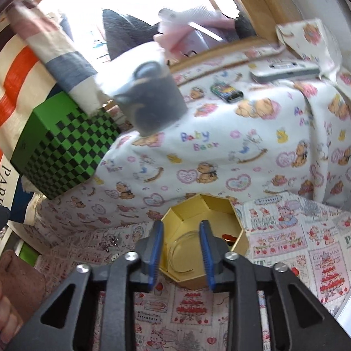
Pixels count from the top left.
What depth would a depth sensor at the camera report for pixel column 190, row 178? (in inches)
8.8 inches
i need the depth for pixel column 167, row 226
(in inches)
9.5 inches
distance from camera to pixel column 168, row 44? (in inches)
10.2 inches
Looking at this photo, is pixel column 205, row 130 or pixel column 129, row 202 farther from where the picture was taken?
Pixel column 129, row 202
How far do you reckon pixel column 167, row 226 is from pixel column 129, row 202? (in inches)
3.1 inches
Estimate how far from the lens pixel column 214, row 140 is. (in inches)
6.8 inches
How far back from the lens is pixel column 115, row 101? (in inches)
7.2 inches
